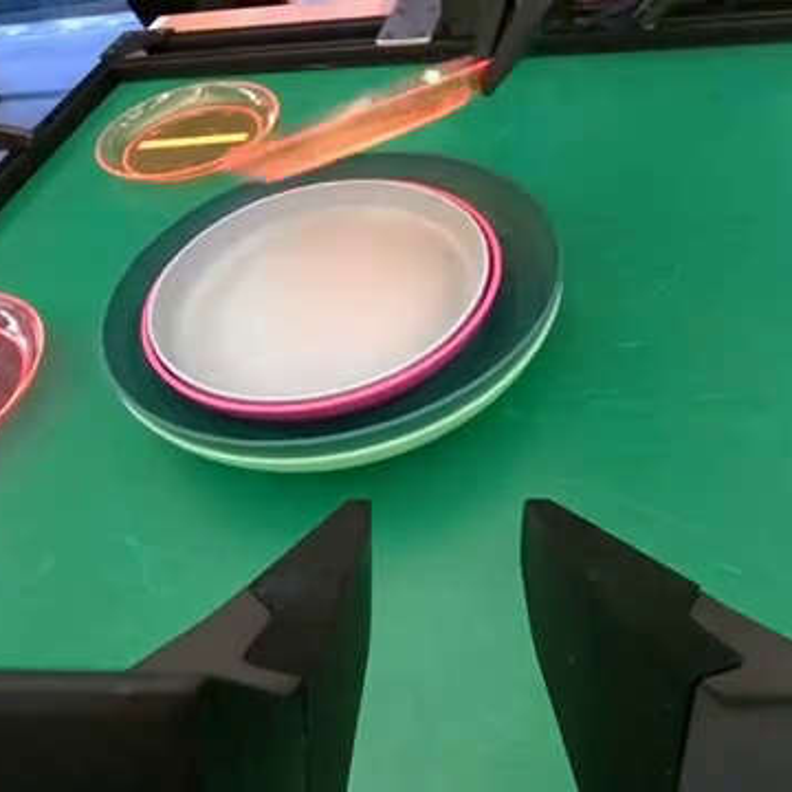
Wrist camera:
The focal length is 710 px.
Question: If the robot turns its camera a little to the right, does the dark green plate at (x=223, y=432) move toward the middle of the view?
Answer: no

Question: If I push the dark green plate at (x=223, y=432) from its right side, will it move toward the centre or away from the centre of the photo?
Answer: away from the centre

